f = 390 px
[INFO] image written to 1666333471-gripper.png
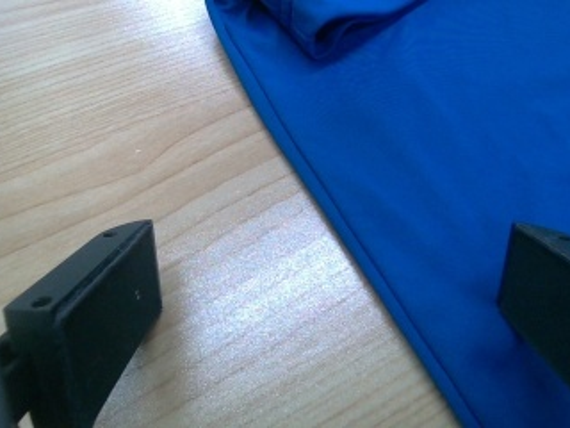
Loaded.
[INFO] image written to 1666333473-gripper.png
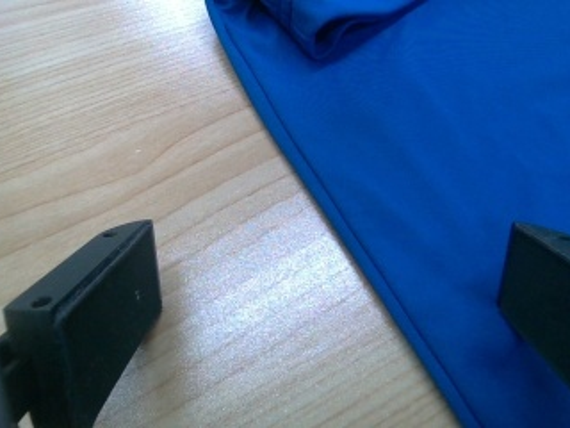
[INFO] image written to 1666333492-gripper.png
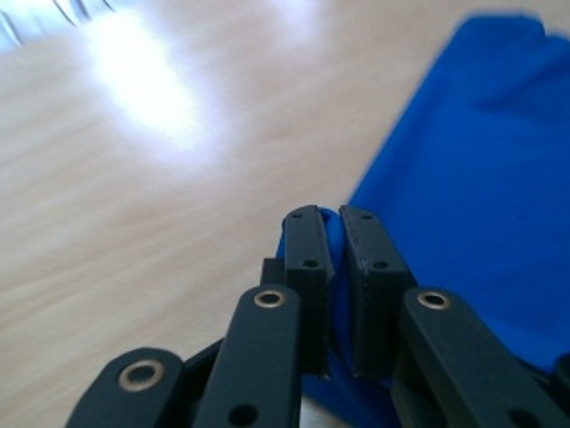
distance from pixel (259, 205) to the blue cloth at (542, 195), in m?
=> 0.138 m
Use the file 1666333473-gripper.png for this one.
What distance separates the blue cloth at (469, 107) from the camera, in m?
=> 0.128 m
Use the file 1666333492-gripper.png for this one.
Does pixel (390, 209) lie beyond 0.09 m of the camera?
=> yep
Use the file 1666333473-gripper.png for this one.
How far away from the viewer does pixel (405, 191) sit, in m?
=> 0.113 m
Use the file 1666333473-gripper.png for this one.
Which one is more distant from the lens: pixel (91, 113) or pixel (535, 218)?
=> pixel (91, 113)
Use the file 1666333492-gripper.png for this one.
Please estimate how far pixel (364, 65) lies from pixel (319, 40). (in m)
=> 0.050 m
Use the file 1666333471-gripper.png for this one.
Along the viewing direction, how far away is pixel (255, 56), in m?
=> 0.140 m
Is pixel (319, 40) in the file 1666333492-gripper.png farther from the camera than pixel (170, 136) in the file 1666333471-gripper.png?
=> yep
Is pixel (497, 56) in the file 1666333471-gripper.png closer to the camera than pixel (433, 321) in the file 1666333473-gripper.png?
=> nope
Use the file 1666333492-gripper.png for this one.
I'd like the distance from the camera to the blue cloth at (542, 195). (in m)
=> 0.181 m
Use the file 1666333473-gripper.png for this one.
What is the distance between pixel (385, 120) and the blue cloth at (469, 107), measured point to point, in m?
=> 0.029 m
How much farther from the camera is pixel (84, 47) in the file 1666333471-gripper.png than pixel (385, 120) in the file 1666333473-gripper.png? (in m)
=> 0.022 m
